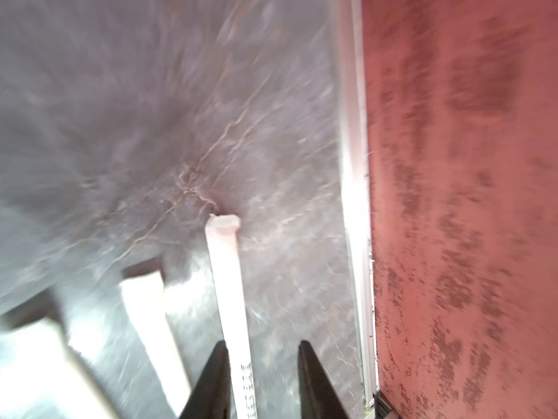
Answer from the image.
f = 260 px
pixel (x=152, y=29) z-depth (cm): 8.1
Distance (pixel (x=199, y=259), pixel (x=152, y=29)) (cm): 8.1
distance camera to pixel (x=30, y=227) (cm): 7.7
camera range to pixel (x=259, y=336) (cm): 14.5
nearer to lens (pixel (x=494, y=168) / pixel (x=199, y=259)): pixel (x=199, y=259)
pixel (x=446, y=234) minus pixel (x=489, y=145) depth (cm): 4.2
